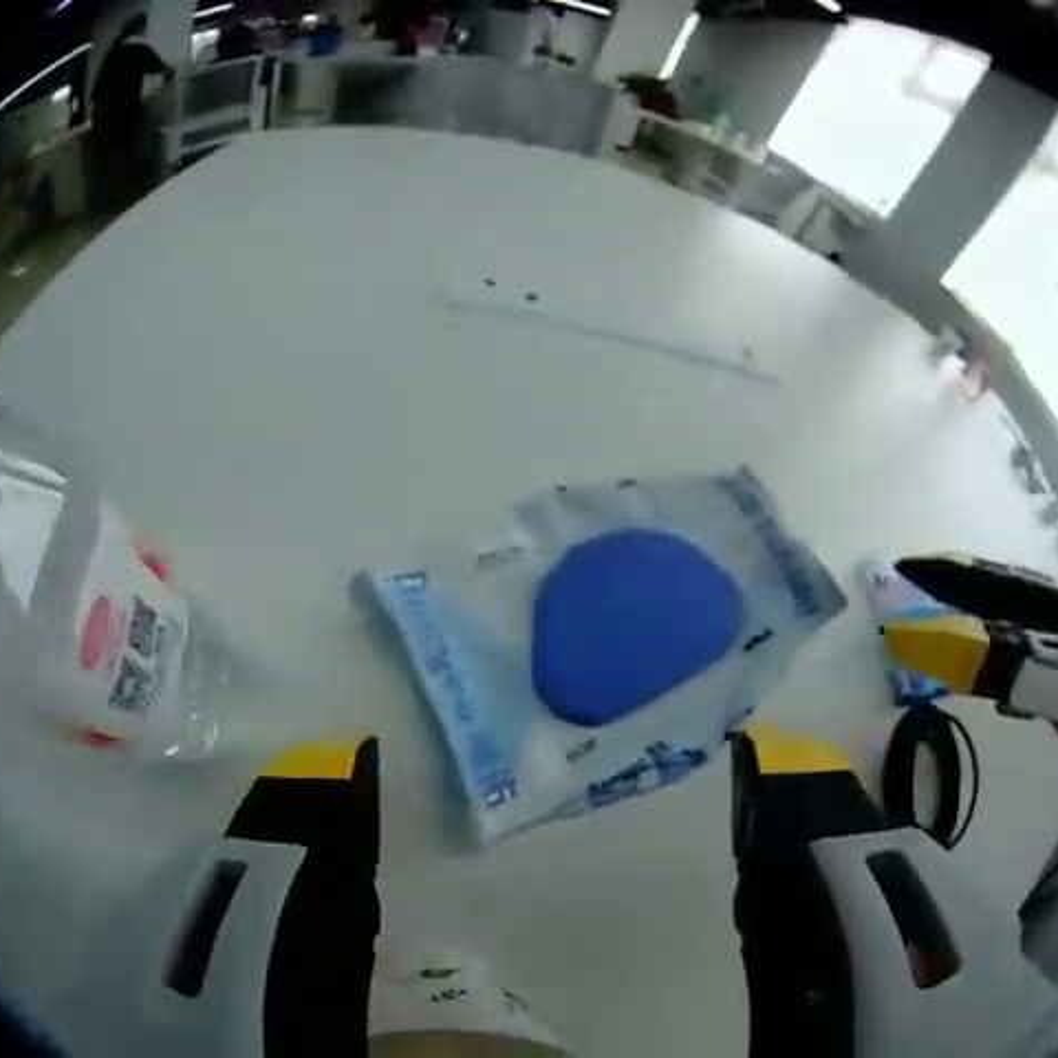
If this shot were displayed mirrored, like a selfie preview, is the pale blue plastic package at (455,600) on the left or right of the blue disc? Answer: right
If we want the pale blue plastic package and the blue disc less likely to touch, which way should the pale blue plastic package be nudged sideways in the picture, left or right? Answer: left
